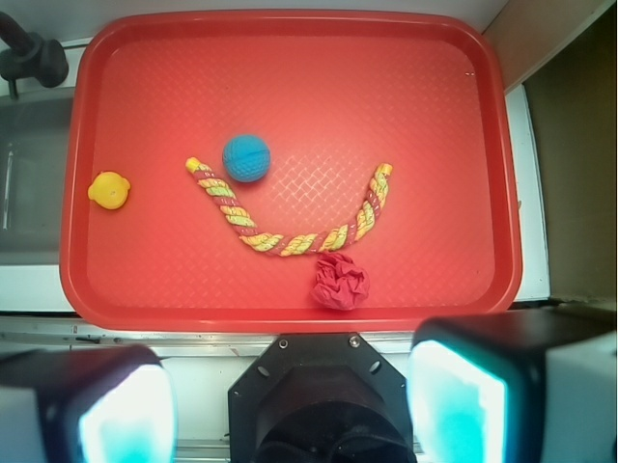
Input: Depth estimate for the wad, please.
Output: 24.3 centimetres
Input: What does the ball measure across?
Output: 3.8 centimetres
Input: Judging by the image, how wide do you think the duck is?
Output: 3.1 centimetres
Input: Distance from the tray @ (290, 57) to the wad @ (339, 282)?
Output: 21.9 centimetres
